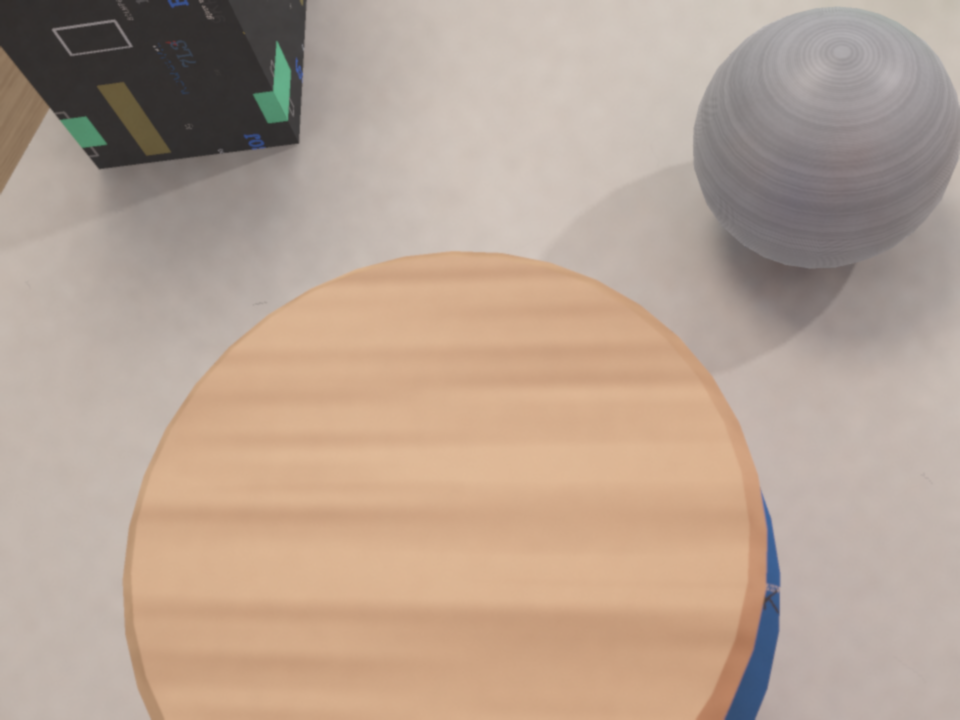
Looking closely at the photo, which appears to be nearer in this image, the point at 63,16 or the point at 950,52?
the point at 63,16

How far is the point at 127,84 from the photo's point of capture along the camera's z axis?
0.314 meters

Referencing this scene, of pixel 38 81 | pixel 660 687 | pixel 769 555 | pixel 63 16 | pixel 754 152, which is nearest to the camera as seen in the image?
pixel 660 687

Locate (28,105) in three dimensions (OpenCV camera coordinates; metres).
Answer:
(-0.675, -0.381, 1.551)

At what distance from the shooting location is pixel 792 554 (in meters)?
0.260

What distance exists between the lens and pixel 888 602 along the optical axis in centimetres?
25.2

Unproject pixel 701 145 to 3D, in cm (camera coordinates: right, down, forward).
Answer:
(5.7, -5.5, 26.8)

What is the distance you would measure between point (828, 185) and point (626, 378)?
0.482ft

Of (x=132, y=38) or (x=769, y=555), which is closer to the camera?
(x=769, y=555)

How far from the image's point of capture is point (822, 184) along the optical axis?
24.5 centimetres

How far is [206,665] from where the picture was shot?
0.113m

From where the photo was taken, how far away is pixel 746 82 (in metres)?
0.253

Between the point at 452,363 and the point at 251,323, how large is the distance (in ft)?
0.662

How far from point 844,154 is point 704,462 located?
5.99 inches

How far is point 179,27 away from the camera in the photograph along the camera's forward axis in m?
0.294

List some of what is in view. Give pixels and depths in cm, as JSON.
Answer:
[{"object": "ball", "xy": [827, 137], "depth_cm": 24.1}]

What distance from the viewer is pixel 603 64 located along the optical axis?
33.8 cm

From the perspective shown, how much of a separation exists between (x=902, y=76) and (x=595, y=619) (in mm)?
184
